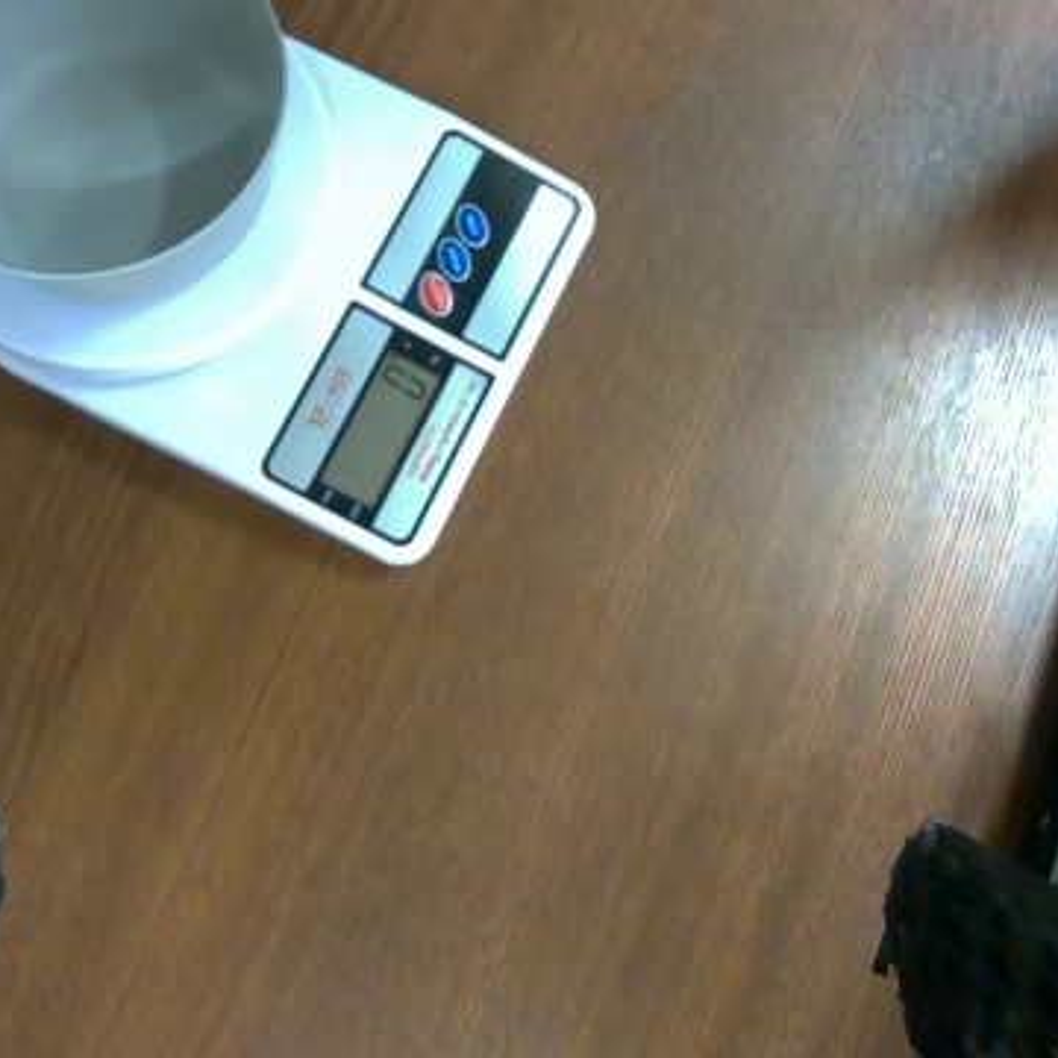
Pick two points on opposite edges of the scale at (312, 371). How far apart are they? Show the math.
Actual span ≈ 15.2 cm
Edges: (146, 439), (336, 61)
Apparent span = √((336 - 146)² + (439 - 61)²) = 423 px
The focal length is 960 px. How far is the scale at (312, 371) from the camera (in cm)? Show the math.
Depth = focal length · actual span / apparent span = 960 · 15.2 / 423 = 34.5 cm
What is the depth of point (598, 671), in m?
0.331
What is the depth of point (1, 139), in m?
0.309
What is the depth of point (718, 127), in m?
0.369
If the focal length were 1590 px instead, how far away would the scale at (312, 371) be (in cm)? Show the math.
Depth = focal length · actual span / apparent span = 1590 · 15.2 / 423 = 57.1 cm
